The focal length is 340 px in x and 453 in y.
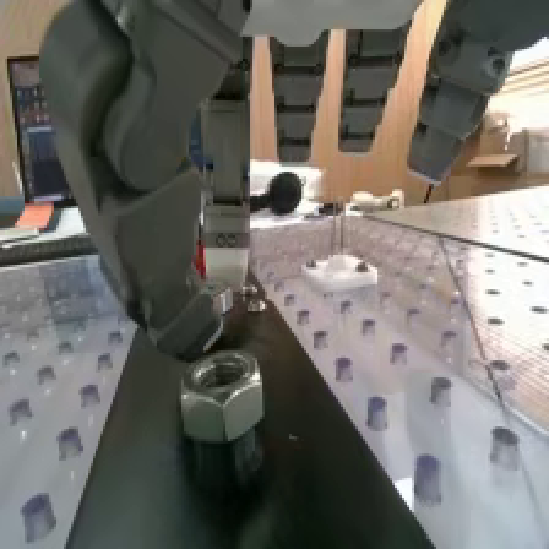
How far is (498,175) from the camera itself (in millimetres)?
2601

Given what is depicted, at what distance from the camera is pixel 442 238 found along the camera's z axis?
294 millimetres

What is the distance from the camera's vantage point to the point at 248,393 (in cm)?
7.7

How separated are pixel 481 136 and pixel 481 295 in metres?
3.210

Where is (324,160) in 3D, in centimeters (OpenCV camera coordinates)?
(38.0, -69.3, 274.1)

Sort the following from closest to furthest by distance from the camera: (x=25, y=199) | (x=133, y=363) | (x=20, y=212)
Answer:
1. (x=133, y=363)
2. (x=25, y=199)
3. (x=20, y=212)

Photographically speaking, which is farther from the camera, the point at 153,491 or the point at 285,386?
the point at 285,386

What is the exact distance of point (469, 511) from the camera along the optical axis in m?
0.074

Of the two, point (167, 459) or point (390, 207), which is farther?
point (390, 207)

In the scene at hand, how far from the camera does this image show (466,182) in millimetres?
2944

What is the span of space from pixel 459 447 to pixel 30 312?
0.261 metres

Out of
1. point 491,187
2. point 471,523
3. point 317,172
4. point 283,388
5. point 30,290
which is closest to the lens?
point 471,523

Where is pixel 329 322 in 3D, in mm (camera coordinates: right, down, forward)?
(26, 18, 167)

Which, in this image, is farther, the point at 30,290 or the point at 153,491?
the point at 30,290

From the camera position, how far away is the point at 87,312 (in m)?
0.218

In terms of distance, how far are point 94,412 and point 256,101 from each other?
2585 mm

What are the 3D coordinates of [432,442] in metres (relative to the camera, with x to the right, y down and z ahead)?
(0.043, 0.035, 0.092)

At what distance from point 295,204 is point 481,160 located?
2.341 m

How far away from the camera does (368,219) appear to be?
1.366 feet

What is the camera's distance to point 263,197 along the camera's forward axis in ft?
3.571

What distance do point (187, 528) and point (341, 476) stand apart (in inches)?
1.35

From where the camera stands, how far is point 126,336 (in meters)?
0.177

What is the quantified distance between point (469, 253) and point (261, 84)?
8.219ft
